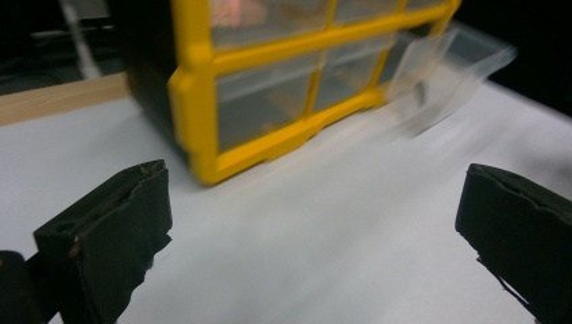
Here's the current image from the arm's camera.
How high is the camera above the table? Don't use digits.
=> two hundred fourteen millimetres
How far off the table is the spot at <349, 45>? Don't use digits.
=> one hundred four millimetres
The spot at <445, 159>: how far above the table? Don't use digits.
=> zero millimetres
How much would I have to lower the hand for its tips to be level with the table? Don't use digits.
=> one hundred thirty-one millimetres
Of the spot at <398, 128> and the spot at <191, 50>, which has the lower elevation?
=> the spot at <398, 128>
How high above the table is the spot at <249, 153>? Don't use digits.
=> twenty-four millimetres
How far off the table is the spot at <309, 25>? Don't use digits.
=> one hundred twenty-nine millimetres
